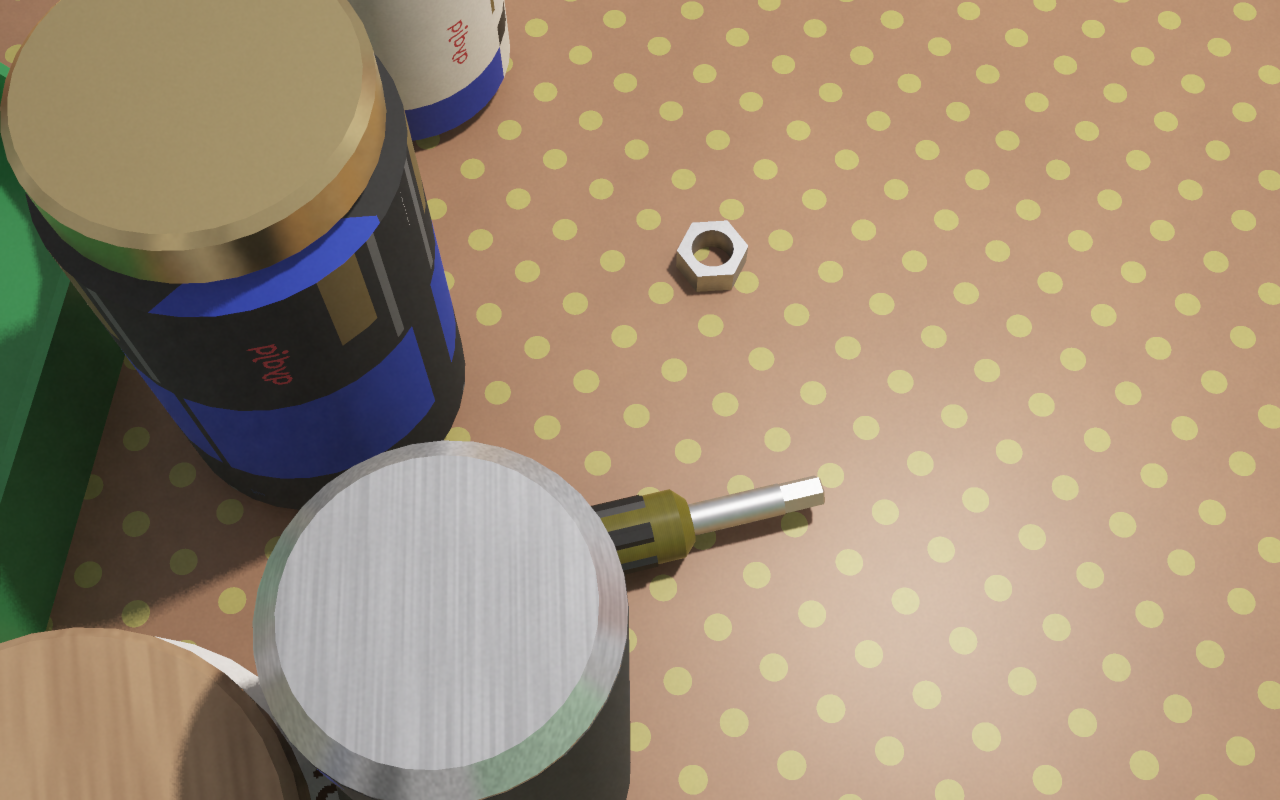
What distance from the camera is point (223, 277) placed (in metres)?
0.242

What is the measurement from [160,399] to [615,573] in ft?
0.469

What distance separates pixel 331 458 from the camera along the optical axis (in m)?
0.312

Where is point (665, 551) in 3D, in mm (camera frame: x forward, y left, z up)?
(327, -6, -35)

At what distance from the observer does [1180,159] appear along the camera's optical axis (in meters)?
0.387

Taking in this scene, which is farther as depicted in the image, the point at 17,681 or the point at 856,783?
the point at 856,783

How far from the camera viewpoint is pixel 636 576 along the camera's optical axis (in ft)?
1.107

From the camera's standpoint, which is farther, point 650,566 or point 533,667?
point 650,566

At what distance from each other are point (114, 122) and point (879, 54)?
0.231m

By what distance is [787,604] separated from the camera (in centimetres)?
33.5

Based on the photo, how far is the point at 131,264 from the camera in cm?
23.8

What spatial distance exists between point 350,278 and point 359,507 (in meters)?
0.068

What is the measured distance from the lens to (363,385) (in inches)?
11.45

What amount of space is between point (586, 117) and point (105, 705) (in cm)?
21.9

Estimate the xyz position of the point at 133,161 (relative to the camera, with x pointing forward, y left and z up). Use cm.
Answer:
(23.7, 8.5, 4.0)

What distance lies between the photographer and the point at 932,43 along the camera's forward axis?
0.403m

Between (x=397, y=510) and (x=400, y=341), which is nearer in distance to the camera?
(x=397, y=510)
